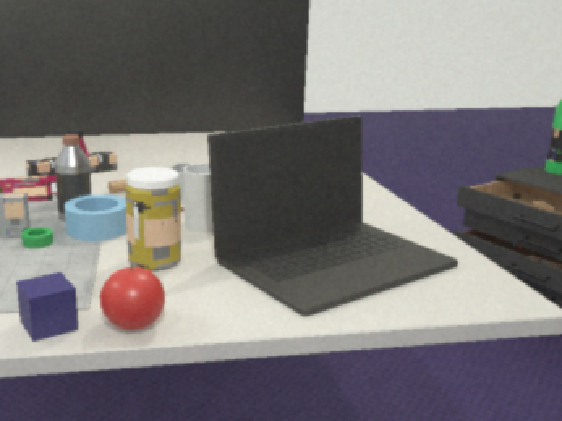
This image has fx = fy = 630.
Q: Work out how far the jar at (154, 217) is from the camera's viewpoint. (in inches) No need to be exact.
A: Approximately 36 inches
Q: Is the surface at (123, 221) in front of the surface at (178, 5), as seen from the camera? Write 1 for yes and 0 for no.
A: 1
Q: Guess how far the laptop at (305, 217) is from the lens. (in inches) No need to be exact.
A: Approximately 42 inches
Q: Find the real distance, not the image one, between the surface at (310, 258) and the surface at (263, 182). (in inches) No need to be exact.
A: Approximately 6 inches
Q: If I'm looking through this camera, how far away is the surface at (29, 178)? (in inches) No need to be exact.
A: Approximately 52 inches
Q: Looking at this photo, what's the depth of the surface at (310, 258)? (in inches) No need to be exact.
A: Approximately 39 inches
